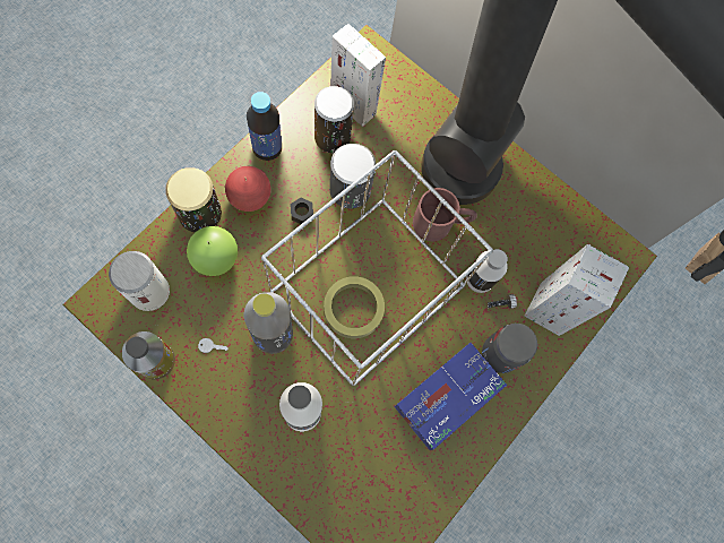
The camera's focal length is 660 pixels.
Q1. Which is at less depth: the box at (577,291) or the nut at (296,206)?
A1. the box

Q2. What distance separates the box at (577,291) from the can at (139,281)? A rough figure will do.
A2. roughly 64 cm

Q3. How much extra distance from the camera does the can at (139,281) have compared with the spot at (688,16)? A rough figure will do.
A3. roughly 34 cm

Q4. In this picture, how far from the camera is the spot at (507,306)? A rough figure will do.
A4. roughly 114 cm

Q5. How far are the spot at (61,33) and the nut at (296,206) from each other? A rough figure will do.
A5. roughly 162 cm

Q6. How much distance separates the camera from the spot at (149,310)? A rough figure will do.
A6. roughly 109 cm

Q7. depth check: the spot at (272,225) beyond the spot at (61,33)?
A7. no

